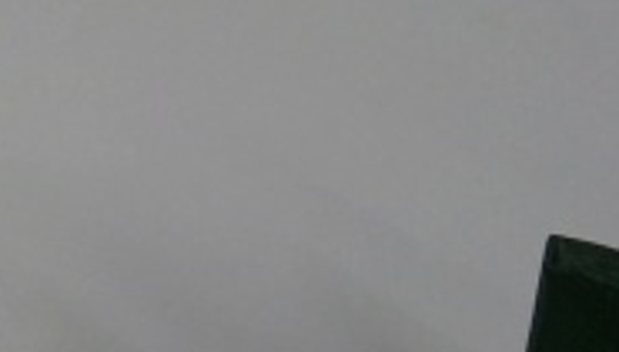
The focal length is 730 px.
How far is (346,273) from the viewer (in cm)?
20.0

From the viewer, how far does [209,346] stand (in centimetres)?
17.9

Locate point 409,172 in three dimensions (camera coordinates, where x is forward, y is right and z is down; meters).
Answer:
(0.229, 0.029, -0.001)

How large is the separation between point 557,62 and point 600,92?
1.9 cm

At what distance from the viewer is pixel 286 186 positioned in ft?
0.719

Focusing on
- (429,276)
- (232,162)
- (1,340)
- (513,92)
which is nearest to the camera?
(1,340)

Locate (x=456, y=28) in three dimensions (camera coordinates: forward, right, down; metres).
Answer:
(0.281, 0.051, -0.053)

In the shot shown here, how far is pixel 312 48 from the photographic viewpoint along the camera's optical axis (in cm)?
26.5

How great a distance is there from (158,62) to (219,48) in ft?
0.073

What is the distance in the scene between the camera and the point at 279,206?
214 millimetres

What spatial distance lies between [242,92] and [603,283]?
17.3cm

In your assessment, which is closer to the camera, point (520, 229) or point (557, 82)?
point (520, 229)

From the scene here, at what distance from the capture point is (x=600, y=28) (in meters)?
0.289

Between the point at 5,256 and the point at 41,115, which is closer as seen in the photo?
the point at 5,256

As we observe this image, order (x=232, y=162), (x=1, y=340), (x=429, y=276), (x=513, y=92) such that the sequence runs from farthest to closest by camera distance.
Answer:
(x=513, y=92) → (x=232, y=162) → (x=429, y=276) → (x=1, y=340)

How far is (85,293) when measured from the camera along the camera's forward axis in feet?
0.608

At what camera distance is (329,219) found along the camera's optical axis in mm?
212

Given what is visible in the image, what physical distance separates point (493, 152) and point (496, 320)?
0.203 ft

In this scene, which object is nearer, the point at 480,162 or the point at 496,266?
the point at 496,266

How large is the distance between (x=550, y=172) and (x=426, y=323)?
71 millimetres

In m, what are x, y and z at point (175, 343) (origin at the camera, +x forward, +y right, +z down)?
(0.179, -0.034, 0.042)

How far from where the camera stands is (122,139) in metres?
0.225

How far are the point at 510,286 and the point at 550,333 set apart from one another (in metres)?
0.111
